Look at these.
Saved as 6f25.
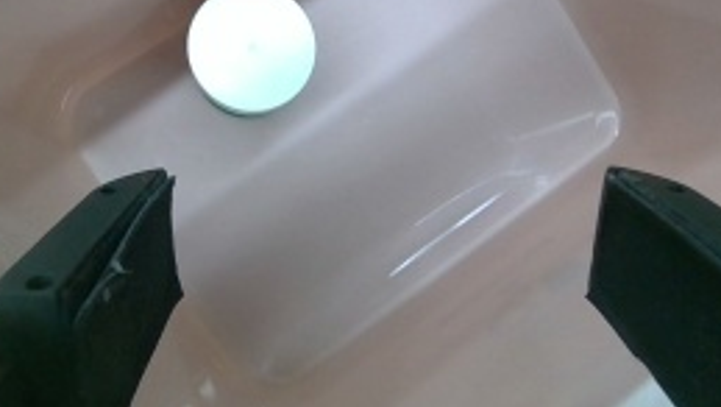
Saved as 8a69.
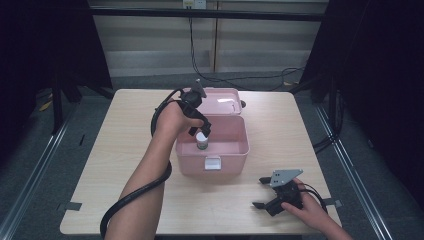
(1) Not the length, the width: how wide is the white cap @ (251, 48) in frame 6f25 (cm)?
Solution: ~4.0 cm
